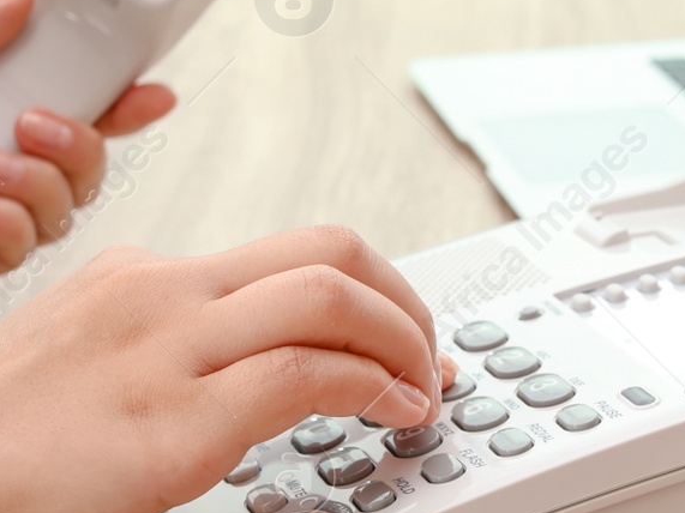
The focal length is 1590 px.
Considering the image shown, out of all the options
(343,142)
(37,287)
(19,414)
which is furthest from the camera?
(343,142)

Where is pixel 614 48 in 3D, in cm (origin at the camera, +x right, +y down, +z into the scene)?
(18, -14, 105)

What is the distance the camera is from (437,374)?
531 mm

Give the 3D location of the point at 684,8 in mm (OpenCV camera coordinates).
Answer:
(256, -186, 1175)

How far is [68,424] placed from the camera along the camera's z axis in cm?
51

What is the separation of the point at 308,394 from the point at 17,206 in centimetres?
31

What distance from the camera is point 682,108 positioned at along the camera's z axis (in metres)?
0.93

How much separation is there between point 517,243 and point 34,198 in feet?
0.84

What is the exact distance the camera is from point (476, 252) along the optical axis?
2.12 ft

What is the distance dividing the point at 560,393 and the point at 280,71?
1.92 feet

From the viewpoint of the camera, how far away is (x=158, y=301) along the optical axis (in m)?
0.53

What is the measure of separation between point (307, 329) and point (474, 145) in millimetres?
421

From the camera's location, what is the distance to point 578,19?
1.16m

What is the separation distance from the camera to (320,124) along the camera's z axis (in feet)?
3.19

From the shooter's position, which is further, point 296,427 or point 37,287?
point 37,287

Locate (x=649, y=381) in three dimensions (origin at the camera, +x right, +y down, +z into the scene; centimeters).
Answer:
(10, 4, 52)

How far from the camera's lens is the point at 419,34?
3.72 feet

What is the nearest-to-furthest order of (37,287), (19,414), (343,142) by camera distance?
(19,414) → (37,287) → (343,142)

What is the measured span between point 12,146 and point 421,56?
0.37 meters

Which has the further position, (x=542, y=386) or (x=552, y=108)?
(x=552, y=108)

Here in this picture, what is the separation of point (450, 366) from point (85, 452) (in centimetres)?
13

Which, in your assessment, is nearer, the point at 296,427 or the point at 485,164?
the point at 296,427

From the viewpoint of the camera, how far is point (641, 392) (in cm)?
51
